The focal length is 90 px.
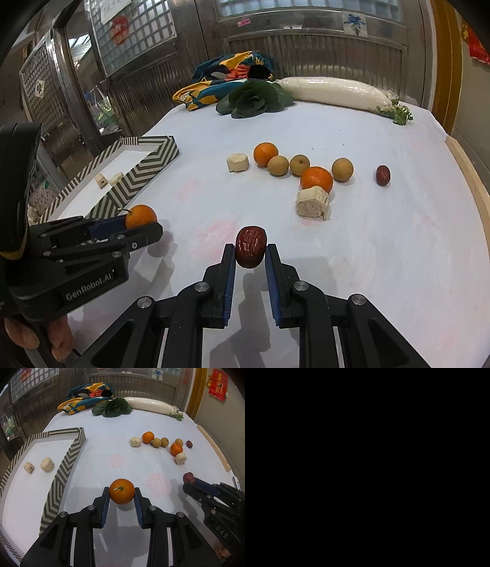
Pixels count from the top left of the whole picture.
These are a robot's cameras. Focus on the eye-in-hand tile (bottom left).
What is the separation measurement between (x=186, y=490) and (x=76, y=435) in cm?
27.1

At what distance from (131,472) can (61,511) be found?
0.141 m

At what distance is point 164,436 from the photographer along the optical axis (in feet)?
0.851

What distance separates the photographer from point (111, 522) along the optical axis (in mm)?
118

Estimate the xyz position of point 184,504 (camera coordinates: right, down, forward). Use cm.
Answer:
(11.5, 6.6, 13.5)

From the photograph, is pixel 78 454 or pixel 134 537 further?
pixel 78 454

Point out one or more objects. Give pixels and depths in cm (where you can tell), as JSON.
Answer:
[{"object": "date", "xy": [188, 478], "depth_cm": 11.9}, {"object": "striped tray", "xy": [72, 454], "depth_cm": 16.5}, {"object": "orange tangerine", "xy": [121, 491], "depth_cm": 10.1}, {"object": "wooden strip", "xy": [214, 446]}]

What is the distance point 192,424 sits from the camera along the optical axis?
0.389 m

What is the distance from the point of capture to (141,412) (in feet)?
1.235

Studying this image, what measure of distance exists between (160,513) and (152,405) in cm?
46.7

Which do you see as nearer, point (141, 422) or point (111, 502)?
point (111, 502)

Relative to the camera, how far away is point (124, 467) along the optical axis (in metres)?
0.180

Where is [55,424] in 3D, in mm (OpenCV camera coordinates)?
(-289, -188, 307)

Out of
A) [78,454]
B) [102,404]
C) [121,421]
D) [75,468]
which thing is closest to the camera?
[75,468]

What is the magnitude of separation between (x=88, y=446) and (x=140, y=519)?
19.4 cm

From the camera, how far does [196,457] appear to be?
0.214 m

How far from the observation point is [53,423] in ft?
1.056

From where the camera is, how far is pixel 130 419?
0.317 m
